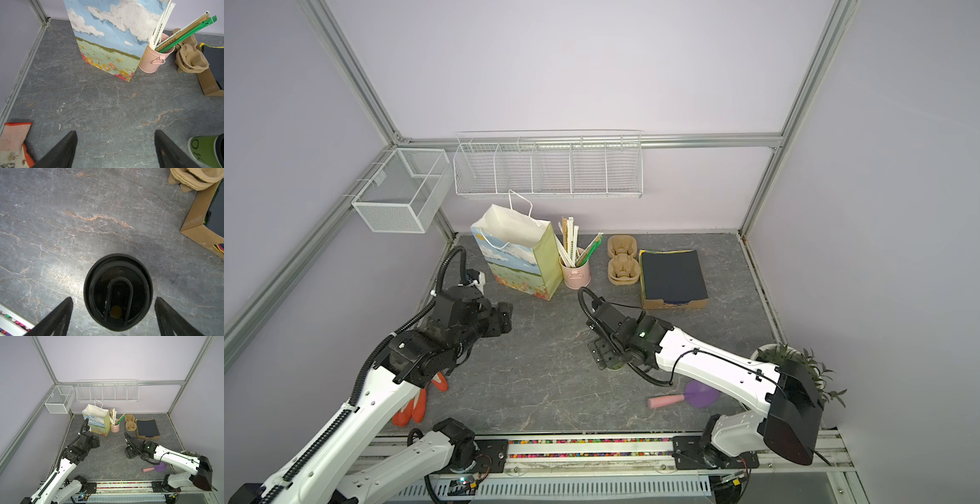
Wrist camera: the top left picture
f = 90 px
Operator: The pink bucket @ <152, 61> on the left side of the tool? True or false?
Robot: false
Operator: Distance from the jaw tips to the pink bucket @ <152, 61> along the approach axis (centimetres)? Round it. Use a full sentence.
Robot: Only counting the approach direction, the pink bucket @ <152, 61> is forward of the fingertip plane by 27cm.
